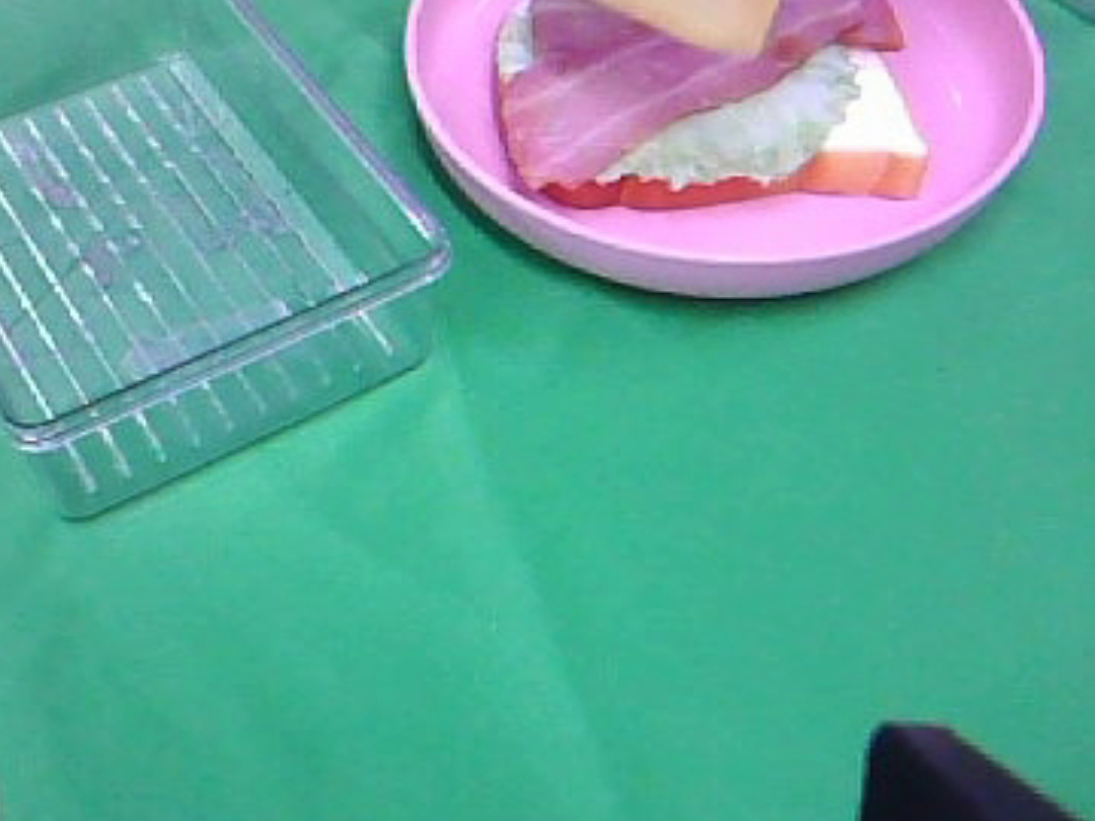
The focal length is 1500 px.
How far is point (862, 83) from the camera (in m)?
0.50
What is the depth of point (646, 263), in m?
0.45
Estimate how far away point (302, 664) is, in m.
0.40
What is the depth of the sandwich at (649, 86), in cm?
50.1
